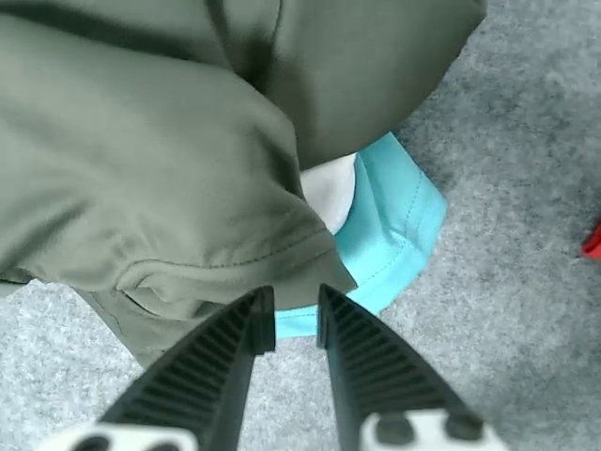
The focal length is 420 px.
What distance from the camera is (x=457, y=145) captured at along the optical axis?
0.707ft

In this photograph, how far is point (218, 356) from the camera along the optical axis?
98 mm

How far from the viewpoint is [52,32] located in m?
0.114

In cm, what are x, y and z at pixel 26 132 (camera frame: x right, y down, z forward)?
(-8.2, -2.9, 12.8)

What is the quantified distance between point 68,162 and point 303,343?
0.525 ft

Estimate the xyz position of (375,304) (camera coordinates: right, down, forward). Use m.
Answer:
(0.036, 0.037, 0.199)

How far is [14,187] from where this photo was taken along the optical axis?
0.482ft

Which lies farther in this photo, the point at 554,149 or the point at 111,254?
the point at 554,149

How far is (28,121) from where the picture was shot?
125 mm

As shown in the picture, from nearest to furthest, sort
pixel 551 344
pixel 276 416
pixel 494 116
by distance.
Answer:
pixel 494 116 < pixel 551 344 < pixel 276 416

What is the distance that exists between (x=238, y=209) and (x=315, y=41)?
0.062 meters

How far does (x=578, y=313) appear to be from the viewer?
22.8 centimetres

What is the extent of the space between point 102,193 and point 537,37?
0.205 meters

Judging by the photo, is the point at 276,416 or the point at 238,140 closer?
the point at 238,140

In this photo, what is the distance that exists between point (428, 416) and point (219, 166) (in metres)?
0.079

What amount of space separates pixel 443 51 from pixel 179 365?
13.6 cm

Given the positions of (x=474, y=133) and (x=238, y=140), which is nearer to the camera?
(x=238, y=140)

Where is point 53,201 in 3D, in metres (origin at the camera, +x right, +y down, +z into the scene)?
(-0.088, -0.009, 0.152)

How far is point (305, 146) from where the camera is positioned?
14.7cm

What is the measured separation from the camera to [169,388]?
0.288ft

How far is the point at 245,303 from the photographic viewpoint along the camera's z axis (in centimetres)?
12.1

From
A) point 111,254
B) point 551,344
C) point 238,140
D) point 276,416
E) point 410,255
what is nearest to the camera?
point 238,140
